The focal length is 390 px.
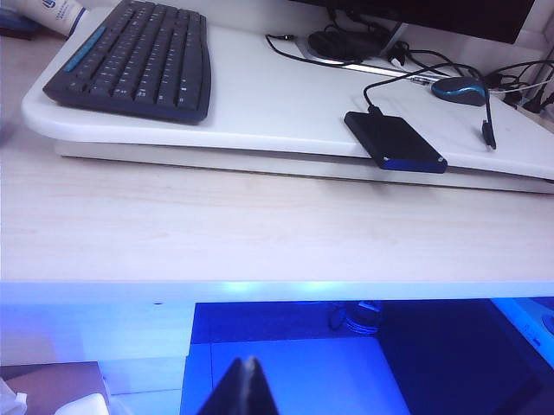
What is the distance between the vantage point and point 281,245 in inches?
14.43

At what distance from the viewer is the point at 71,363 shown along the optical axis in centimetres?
55.8

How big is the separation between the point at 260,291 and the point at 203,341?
840 millimetres

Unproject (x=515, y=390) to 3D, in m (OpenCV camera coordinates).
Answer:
(0.446, 0.352, 0.760)

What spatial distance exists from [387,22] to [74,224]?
0.70 metres

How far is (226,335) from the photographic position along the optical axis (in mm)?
1121

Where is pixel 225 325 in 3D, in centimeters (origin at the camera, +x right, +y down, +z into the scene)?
(-17.1, 34.1, 114.5)

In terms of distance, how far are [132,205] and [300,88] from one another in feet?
1.00

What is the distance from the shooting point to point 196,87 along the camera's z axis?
0.42 m

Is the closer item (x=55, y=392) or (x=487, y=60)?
(x=55, y=392)

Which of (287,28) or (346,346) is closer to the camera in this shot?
(287,28)

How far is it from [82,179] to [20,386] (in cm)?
33.5

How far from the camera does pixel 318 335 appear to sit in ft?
3.93

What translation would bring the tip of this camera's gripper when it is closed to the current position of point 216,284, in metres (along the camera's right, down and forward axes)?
(-0.045, 0.023, 0.220)

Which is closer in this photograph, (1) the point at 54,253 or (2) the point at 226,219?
(1) the point at 54,253

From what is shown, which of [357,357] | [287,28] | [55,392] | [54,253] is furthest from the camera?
[357,357]

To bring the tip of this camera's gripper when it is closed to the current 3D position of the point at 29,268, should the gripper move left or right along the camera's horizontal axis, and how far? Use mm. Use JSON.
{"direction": "left", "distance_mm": 175}

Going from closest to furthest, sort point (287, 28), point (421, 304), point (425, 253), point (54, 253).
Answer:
point (54, 253) < point (425, 253) < point (287, 28) < point (421, 304)

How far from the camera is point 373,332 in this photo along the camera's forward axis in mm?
1242

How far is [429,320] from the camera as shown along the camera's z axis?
100.4 centimetres

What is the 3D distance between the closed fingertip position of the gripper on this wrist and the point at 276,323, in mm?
1143

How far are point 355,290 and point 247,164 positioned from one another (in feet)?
0.60

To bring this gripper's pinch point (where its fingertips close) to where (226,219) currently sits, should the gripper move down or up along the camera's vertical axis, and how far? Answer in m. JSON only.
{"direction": "up", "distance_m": 0.028}

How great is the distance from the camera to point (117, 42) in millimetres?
484

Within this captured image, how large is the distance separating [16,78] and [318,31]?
1.644ft

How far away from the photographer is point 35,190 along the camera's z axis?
35.2cm

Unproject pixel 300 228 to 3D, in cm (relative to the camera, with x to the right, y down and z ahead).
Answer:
(1.6, 2.0, 39.3)
